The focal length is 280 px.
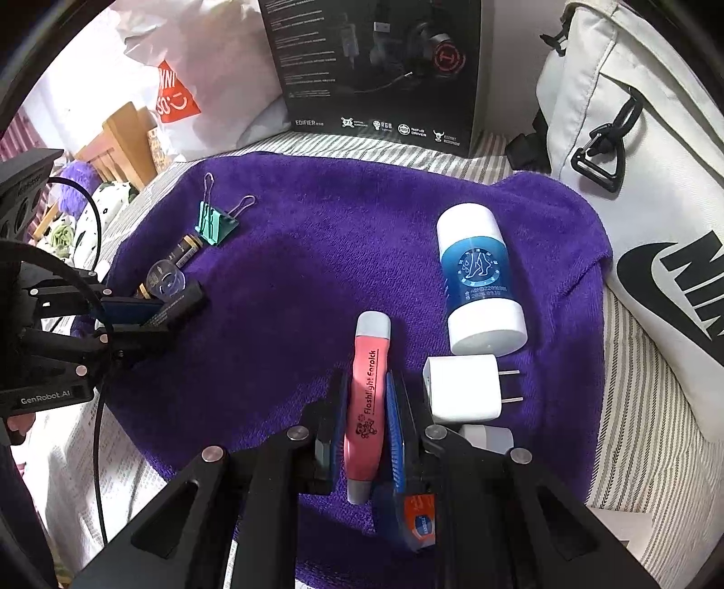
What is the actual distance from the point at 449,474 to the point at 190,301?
171 millimetres

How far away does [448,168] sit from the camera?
0.217 meters

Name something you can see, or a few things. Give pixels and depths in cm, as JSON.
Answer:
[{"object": "pink flashlight stick", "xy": [364, 399], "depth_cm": 11.4}]

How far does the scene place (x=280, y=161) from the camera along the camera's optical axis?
18.6cm

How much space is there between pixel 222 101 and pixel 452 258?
0.295 metres

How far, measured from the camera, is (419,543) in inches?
2.99

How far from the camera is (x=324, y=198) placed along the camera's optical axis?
0.189 metres

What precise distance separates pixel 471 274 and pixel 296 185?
0.483 ft

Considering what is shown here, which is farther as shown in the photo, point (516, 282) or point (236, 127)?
point (236, 127)

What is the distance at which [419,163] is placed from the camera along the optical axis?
22.4cm

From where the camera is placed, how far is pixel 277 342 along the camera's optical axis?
145 millimetres

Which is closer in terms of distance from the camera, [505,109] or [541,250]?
[541,250]

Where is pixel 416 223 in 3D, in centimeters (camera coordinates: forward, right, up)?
(16.9, 3.1, 5.4)

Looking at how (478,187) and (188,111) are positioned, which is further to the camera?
(188,111)

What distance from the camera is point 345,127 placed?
25.2 cm

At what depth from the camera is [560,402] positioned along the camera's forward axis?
10.0 centimetres

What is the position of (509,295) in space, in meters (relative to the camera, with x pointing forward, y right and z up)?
(0.107, 0.060, 0.006)

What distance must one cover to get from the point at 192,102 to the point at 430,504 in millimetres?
373
